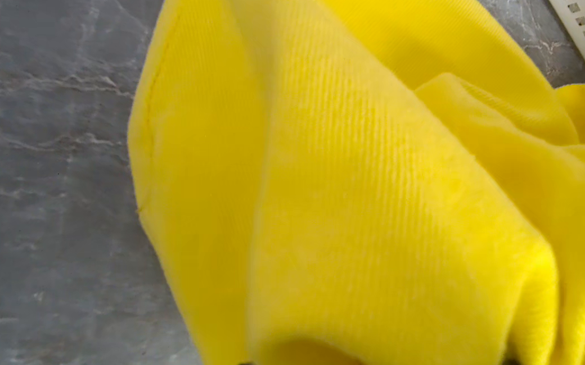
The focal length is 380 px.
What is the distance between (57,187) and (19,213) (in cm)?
1.2

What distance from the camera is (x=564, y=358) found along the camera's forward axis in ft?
0.26

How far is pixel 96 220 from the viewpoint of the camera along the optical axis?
5.68 inches

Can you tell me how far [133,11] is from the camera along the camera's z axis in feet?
0.49

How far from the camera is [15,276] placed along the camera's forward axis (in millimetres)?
137

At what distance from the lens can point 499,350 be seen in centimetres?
7.2

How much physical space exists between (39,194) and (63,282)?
28 mm

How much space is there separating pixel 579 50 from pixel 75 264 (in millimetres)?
306

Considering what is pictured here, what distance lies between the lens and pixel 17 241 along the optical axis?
5.41 inches

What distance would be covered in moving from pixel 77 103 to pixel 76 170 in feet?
0.07

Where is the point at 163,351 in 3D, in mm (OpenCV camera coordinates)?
(-44, 57, 149)

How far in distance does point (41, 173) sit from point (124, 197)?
24mm

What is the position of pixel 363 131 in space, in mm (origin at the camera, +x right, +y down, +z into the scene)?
(16, -11, 83)

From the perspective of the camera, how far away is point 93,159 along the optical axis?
0.475ft

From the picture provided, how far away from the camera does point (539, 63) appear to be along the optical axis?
0.750ft

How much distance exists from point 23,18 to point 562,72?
11.57 inches

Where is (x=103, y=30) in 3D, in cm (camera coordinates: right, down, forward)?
(-6.5, -5.0, 14.7)

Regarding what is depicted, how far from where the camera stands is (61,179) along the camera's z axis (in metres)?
0.14
